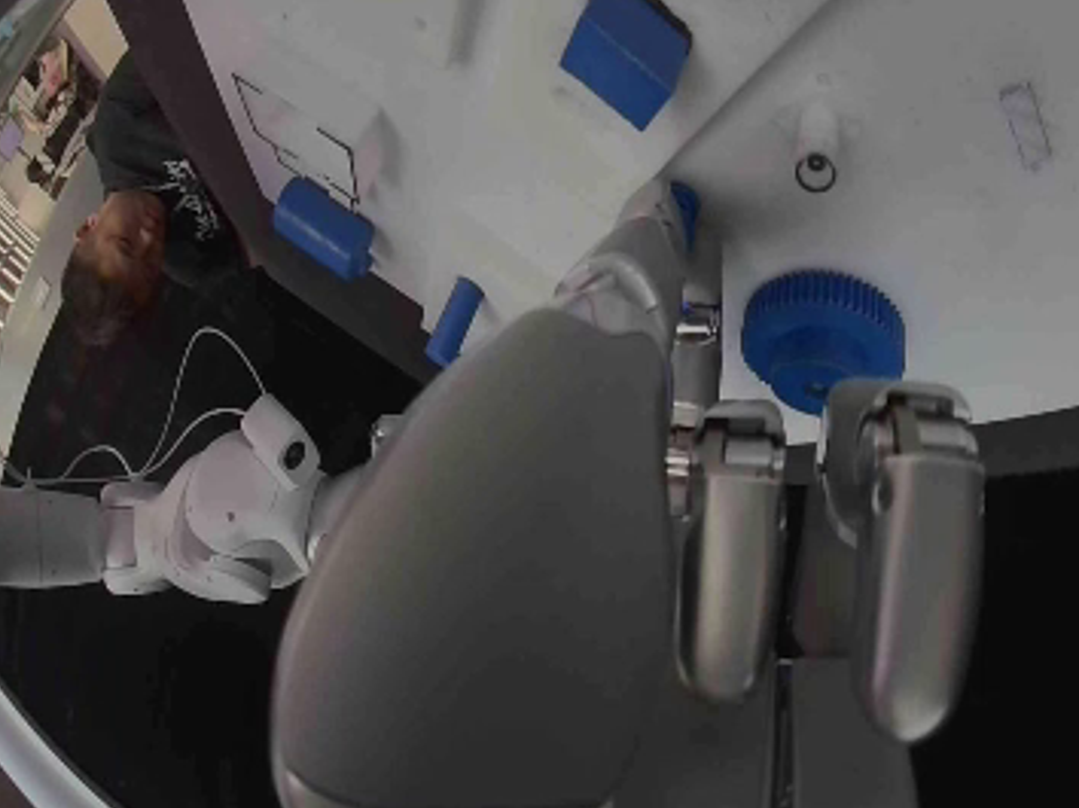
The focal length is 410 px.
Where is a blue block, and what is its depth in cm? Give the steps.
Position in the image: (626, 44)
Endpoints: (582, 12), (675, 86)
Span in the image = sqrt((675 - 582)^2 + (86 - 12)^2) = 119 px
Physical span ≈ 2.1 cm
Distance from the camera = focal length * physical span / span in the image = 410 * 2.1 / 119 = 7.2 cm
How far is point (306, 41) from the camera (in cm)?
12.7
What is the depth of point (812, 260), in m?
0.11
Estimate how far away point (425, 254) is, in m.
0.23
